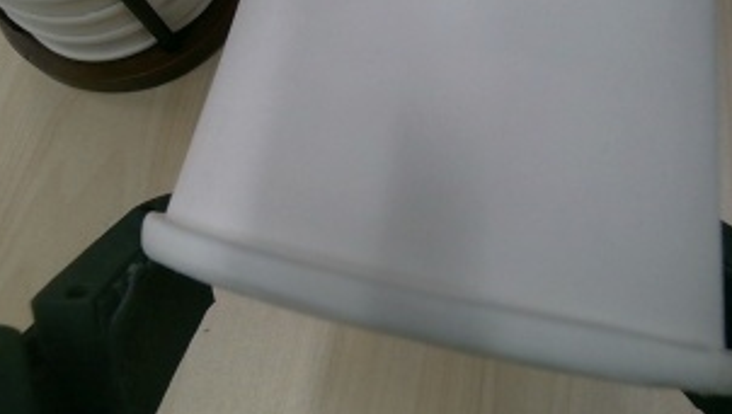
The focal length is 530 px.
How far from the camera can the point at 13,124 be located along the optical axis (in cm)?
20.8

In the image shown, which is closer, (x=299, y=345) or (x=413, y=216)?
(x=413, y=216)

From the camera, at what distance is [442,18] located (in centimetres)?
6.5

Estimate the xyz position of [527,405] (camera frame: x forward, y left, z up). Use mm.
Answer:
(186, -56, -69)

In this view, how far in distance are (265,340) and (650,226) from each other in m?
0.151

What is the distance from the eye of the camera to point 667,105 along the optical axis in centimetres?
6.8

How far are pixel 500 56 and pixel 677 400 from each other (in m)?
0.174

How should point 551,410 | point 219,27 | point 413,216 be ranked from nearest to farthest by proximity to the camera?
1. point 413,216
2. point 551,410
3. point 219,27

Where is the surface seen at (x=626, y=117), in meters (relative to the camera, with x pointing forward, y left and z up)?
(0.067, -0.033, 0.011)

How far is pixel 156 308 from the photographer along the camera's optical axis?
7.6 cm

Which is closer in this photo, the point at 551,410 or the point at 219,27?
the point at 551,410

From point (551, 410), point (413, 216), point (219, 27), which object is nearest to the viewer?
point (413, 216)

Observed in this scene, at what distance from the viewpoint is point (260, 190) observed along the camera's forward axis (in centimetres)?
6.5

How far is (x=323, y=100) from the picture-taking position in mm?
65

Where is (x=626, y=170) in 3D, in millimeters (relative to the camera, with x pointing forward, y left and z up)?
(66, -32, 5)

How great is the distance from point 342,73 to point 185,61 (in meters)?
0.163

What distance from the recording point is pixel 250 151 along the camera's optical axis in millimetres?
67

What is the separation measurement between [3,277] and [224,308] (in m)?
0.084

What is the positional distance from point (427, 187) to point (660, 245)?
29 mm

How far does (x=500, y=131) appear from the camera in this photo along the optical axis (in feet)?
0.209

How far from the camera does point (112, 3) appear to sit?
172mm

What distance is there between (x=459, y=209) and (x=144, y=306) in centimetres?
4.5

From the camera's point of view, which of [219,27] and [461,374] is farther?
[219,27]
